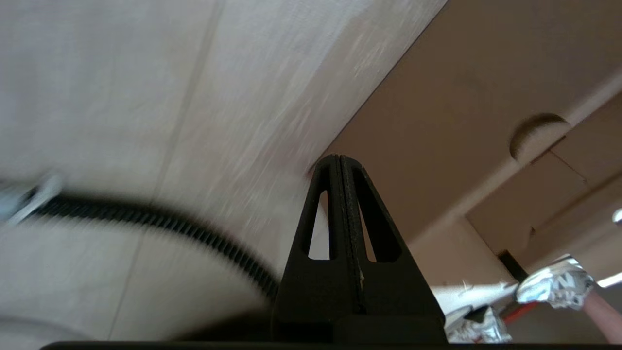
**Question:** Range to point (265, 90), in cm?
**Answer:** Approx. 23.7 centimeters.

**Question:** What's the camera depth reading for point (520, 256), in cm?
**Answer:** Approx. 43.6 centimeters.

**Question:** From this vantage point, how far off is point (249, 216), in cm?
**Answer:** Approx. 33.8 centimeters.

